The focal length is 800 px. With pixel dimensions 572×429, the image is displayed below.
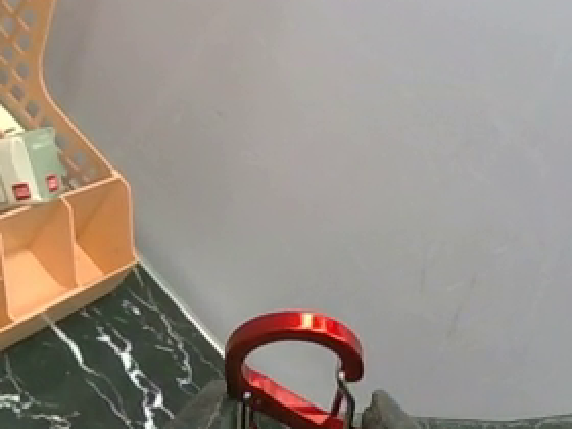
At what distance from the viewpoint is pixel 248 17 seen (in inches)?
29.42

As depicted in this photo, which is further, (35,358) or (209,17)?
(209,17)

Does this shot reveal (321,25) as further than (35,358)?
Yes

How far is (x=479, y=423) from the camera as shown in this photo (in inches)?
6.01

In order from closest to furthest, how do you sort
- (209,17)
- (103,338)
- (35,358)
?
(35,358) → (103,338) → (209,17)

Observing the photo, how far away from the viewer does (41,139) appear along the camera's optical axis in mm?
612

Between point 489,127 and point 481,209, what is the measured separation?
6.9 cm

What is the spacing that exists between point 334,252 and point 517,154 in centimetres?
19.3

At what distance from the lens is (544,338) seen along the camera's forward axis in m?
0.687

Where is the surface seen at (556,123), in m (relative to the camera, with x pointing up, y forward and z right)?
(0.072, 0.647, 0.217)

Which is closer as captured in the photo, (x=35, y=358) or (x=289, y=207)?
(x=35, y=358)

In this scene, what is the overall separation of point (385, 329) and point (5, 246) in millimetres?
346

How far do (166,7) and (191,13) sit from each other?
27 millimetres

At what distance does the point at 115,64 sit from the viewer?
2.682 ft

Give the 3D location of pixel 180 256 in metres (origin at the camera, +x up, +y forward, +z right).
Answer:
(-0.044, 0.831, -0.108)

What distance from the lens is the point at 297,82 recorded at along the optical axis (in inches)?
29.09

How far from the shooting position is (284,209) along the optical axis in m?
0.769

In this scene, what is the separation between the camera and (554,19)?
0.632 metres

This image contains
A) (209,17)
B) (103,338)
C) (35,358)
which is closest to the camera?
(35,358)

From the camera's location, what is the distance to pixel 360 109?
0.718 m

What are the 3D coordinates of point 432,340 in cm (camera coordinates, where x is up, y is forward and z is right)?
(-11.7, 73.2, 13.5)

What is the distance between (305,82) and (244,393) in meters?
0.615

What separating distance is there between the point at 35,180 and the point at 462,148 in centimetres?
34.6
